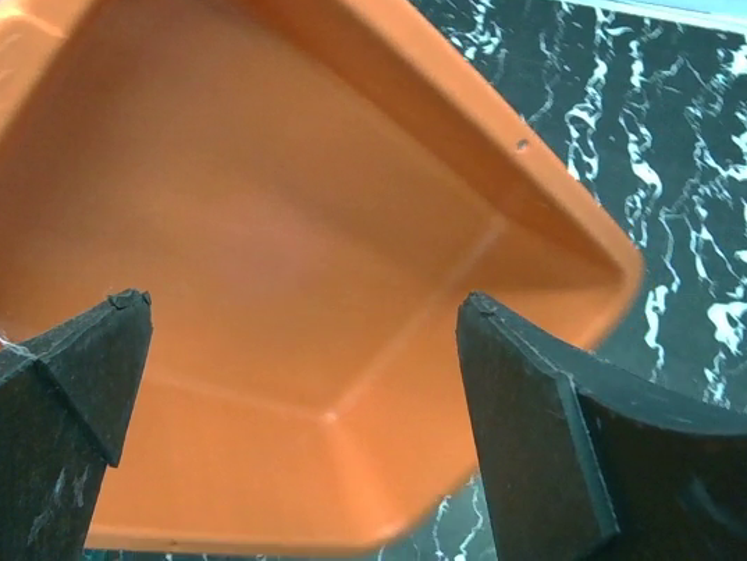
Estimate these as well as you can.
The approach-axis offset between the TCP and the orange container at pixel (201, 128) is 148 millimeters.
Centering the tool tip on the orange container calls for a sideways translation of 54 millimeters to the left.
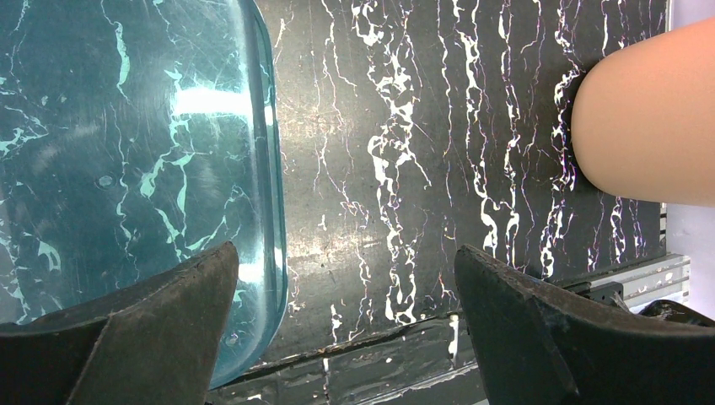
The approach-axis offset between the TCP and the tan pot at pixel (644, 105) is 266 millimeters.
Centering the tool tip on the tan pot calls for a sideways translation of 334 millimeters to the right.
